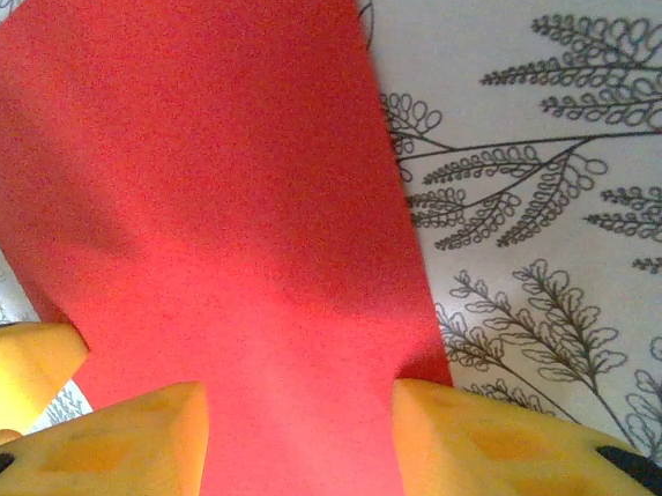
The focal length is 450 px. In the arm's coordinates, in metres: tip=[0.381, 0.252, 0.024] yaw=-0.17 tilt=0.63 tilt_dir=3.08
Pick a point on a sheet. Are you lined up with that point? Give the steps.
Sheet: at (213, 183)
Going straight down, the gripper lands at: (329, 368)
Offset right in the picture ≈ -0.029 m
Offset up in the picture ≈ 0.039 m
Picture right, in the arm's axes = (cos(yaw), sin(yaw)) = (cos(-0.17), sin(-0.17)) = (0.986, -0.169)
Picture up, in the arm's axes = (-sin(yaw), cos(yaw)) = (0.169, 0.986)
Move = offset right · picture right + offset up · picture up = -0.029 · (0.986, -0.169) + 0.039 · (0.169, 0.986) = (-0.022, 0.043) m
New position = tip + move = (0.381, 0.252) + (-0.022, 0.043) = (0.359, 0.295) m
Length of the move = √((-0.022)² + 0.043²) = 0.048 m
Lined up (within 0.02 m)? 0.048 ≥ 0.02, so no
